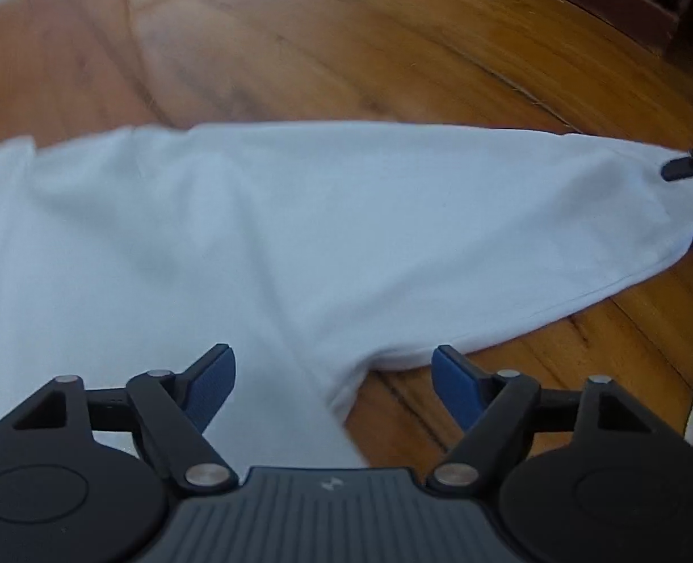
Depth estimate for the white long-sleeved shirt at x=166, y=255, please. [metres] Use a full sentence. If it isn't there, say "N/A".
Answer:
Seen from the camera, the white long-sleeved shirt at x=166, y=255 lies at a depth of 0.195m.
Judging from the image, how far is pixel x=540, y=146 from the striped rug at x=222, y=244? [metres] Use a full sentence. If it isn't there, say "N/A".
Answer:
N/A
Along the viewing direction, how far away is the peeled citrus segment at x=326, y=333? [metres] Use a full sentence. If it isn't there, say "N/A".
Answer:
N/A
